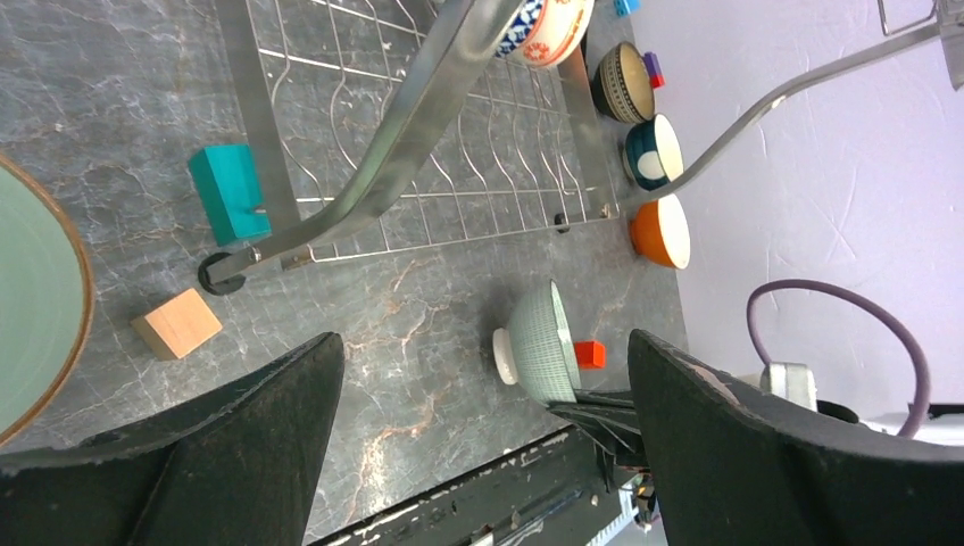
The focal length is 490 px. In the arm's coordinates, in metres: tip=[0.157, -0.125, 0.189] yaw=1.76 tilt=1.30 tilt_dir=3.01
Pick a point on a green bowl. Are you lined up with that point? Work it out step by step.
Green bowl: pixel (543, 344)
Where the gripper would land if it went straight down: (229, 370)
Gap right in the picture ~ 0.195 m
Gap up in the picture ~ 0.027 m
Picture right, in the arm's axes = (cos(yaw), sin(yaw)) = (cos(1.76), sin(1.76)) = (-0.188, 0.982)
Picture up, in the arm's axes = (-sin(yaw), cos(yaw)) = (-0.982, -0.188)
Move = gap right * picture right + gap up * picture up = 0.195 * (-0.188, 0.982) + 0.027 * (-0.982, -0.188) = (-0.063, 0.186) m
New position = tip + move = (0.157, -0.125) + (-0.063, 0.186) = (0.094, 0.061) m
Distance to move = sqrt((-0.063)**2 + 0.186**2) = 0.196 m
Lined up (within 0.02 m)? 0.196 >= 0.02, so no
